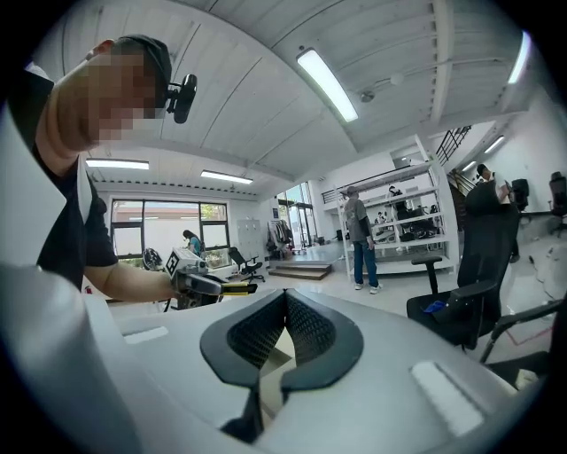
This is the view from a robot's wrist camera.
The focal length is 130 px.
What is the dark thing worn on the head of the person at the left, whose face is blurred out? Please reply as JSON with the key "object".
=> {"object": "cap"}
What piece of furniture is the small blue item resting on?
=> The small blue item is resting on the seat of a black office chair.
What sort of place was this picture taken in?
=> It was taken indoors, in a bright, open workshop or office-like space with a white ceiling and long strip lights.
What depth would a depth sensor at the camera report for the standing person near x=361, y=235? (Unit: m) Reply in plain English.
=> The camera sees the standing person near x=361, y=235 at a depth of 1.85 meters.
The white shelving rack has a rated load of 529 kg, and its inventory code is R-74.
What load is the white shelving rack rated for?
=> The white shelving rack is rated for a load of 529 kg.
